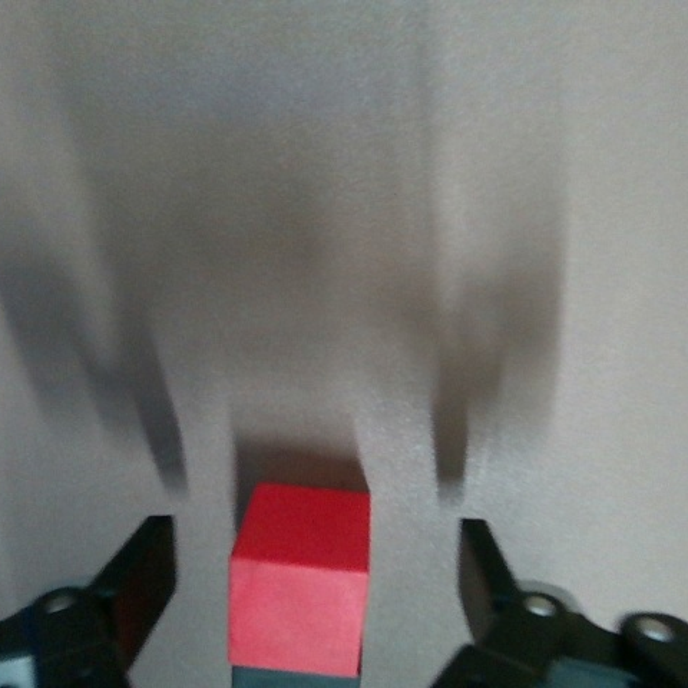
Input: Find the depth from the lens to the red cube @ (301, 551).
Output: 0.138 meters
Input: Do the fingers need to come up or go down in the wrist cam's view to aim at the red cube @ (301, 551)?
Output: up
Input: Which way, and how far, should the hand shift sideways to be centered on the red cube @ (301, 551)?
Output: left by 0.002 meters
